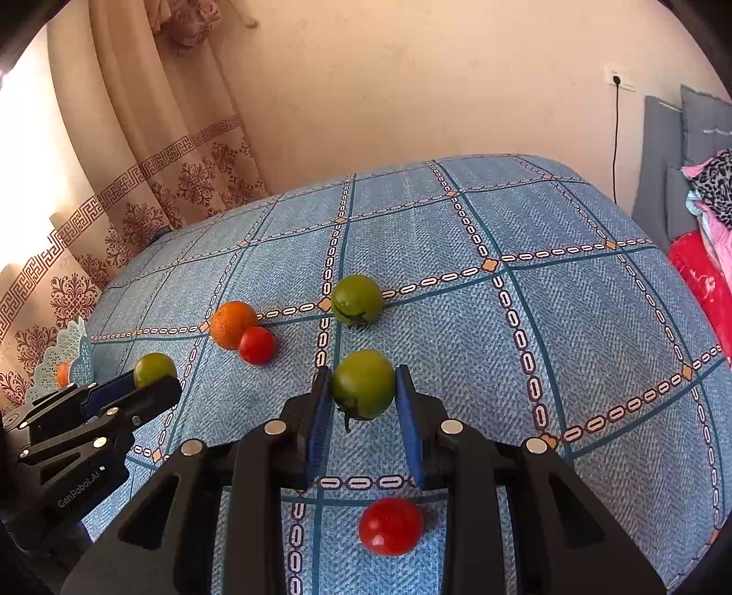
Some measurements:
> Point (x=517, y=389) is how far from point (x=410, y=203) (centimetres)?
Roughly 22.5 cm in a straight line.
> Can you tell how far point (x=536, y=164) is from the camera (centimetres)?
Maybe 29.1 cm.
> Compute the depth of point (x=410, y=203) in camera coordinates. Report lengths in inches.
Somewhere near 11.4 in.
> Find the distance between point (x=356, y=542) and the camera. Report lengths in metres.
Looks like 0.098 m.
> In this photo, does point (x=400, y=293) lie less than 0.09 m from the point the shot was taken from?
nope
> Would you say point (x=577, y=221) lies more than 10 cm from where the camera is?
yep
